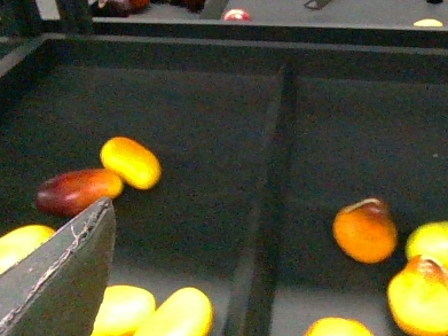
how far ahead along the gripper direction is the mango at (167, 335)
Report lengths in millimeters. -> 207
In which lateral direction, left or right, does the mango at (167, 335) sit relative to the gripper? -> left
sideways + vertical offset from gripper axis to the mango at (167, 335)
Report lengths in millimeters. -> left: 105, down: 348
